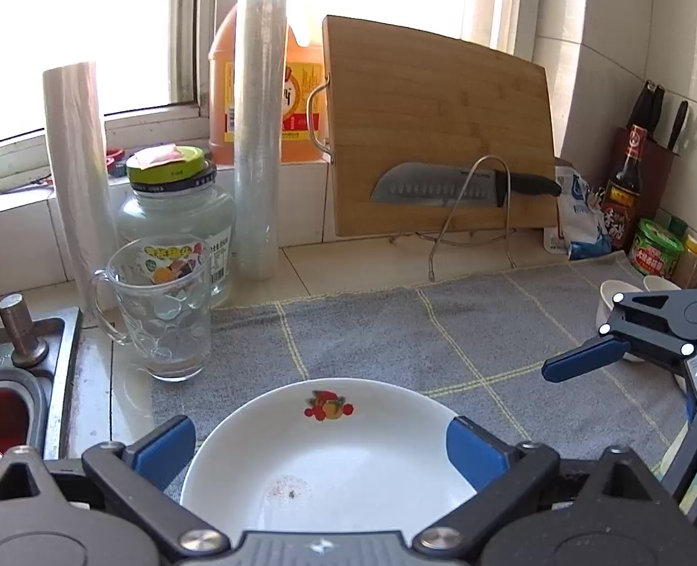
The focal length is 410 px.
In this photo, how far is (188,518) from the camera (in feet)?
0.186

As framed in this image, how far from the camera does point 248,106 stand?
0.343 meters

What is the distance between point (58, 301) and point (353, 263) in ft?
1.134

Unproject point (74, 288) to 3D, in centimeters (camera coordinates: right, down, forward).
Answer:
(-30.9, -0.1, 38.7)

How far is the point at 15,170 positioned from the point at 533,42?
847 millimetres

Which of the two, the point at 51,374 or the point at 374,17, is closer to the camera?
the point at 51,374

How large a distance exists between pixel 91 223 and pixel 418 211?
337 millimetres

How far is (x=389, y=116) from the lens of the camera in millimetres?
416

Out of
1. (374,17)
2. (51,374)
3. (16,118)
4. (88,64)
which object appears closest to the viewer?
(88,64)

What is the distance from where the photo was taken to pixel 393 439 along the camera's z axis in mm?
250

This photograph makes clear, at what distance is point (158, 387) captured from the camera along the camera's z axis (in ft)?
0.934

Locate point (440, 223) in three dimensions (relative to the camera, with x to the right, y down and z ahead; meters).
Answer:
(0.107, -0.070, 0.462)

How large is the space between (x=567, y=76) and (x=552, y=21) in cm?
11.3

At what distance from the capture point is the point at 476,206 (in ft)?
1.561

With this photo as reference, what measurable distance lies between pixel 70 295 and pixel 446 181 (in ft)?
1.449

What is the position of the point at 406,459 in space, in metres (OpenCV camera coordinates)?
(0.039, 0.112, 0.244)

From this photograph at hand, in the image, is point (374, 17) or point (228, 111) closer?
point (228, 111)

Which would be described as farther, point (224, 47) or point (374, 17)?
point (374, 17)

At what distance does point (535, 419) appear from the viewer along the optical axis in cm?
30.1

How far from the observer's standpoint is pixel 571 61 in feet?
1.789

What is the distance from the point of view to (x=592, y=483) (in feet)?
0.220

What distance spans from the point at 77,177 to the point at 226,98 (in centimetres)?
18.5

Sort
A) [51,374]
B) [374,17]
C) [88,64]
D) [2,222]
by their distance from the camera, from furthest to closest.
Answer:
[374,17], [2,222], [51,374], [88,64]
